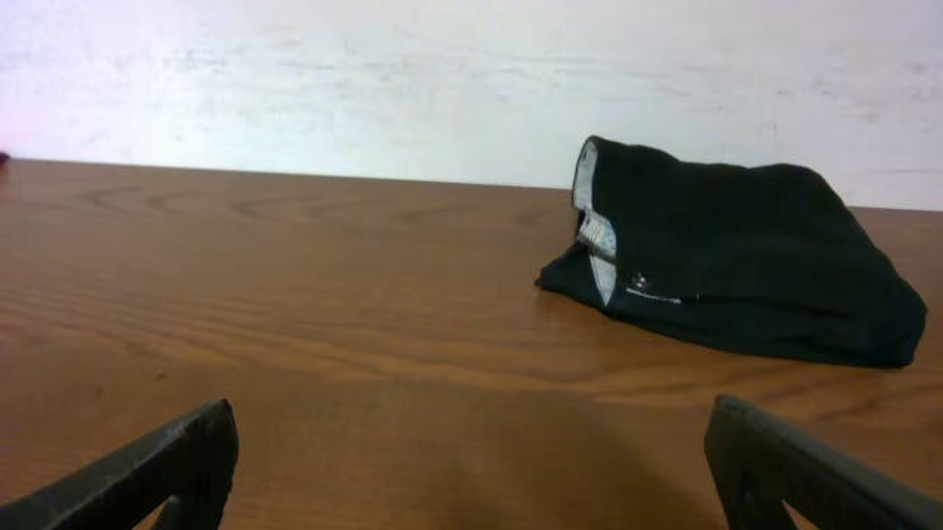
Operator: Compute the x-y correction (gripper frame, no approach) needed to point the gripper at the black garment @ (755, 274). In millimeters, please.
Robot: Move the gripper 218 mm right and 87 mm down.
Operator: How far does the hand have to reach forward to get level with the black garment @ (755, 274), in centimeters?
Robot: 25.6 cm in the pointing direction.
